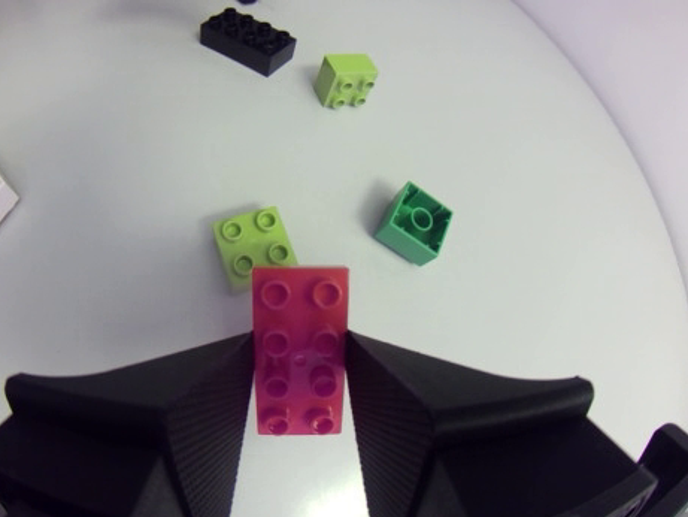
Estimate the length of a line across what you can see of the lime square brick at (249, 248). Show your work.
Real size ≈ 3.1 cm
Opposite edges: (222, 259), (286, 235)
Size in pixels = √((286 − 222)² + (259 − 235)²) = 68 px
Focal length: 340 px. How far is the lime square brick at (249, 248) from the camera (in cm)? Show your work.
Depth = focal length × real size ÷ size in pixels = 340 × 3.1 ÷ 68 = 15.5 cm
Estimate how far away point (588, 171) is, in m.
0.279
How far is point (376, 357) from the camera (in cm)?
7.8
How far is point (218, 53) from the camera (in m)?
0.208
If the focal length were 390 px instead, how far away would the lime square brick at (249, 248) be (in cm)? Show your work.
Depth = focal length × real size ÷ size in pixels = 390 × 3.1 ÷ 68 = 17.8 cm
